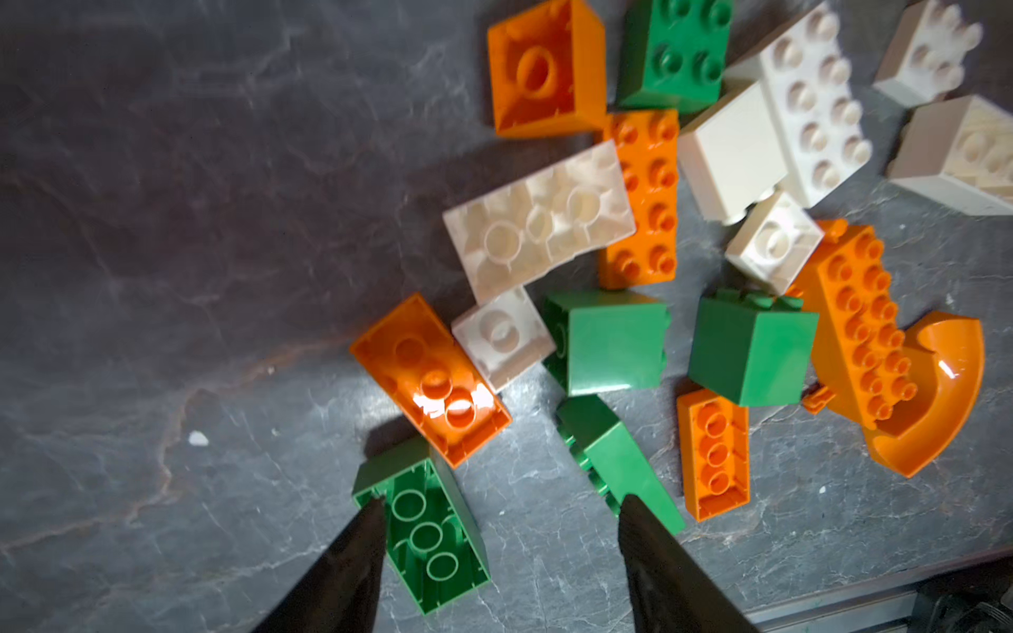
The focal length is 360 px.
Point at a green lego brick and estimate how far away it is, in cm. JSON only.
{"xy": [434, 539], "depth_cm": 14.4}
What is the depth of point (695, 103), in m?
0.133
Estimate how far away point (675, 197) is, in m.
0.146
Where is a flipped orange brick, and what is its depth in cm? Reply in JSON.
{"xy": [546, 47], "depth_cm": 11.5}
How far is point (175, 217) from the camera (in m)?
0.121
